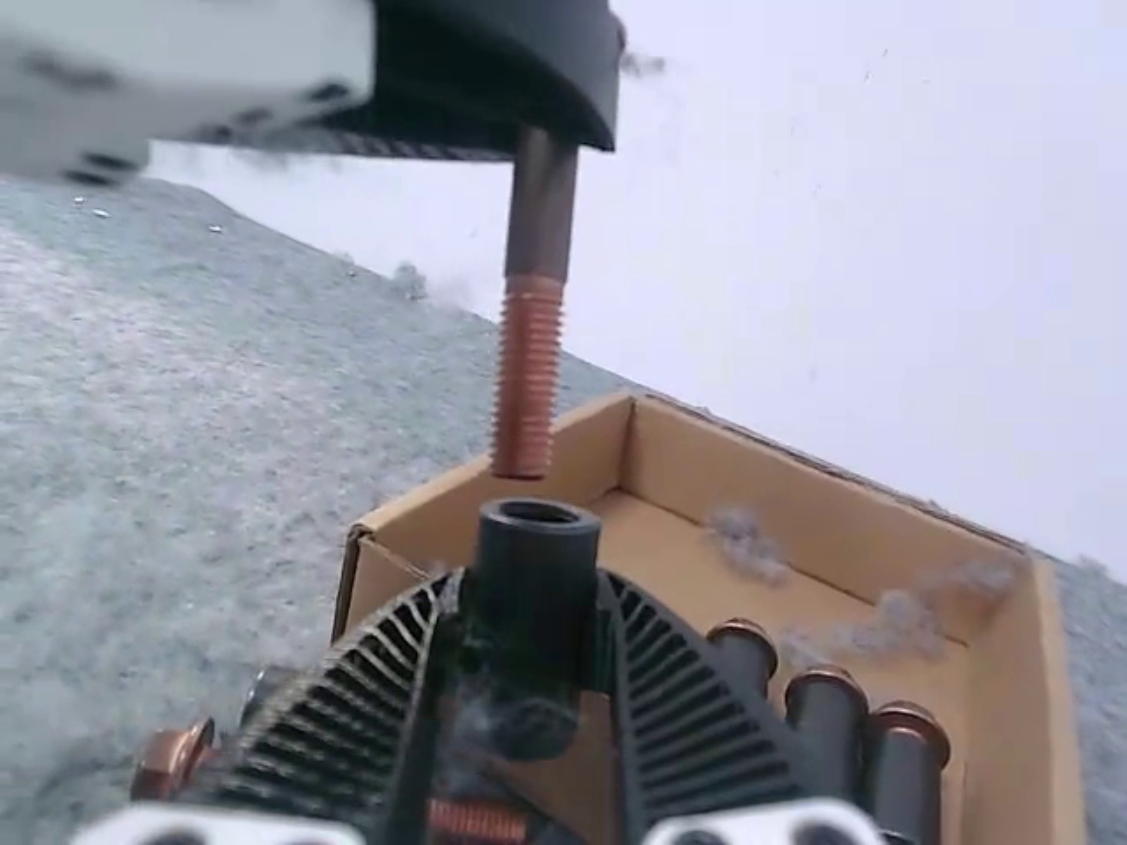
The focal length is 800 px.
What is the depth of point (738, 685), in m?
0.10
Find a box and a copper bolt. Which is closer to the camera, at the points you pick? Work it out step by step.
Box: at (647, 462), depth ≈ 31.5 cm
Copper bolt: at (541, 206), depth ≈ 11.6 cm
Comparison: 11.6 < 31.5
Closer: copper bolt
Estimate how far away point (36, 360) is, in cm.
32.4
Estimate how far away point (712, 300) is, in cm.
42.0
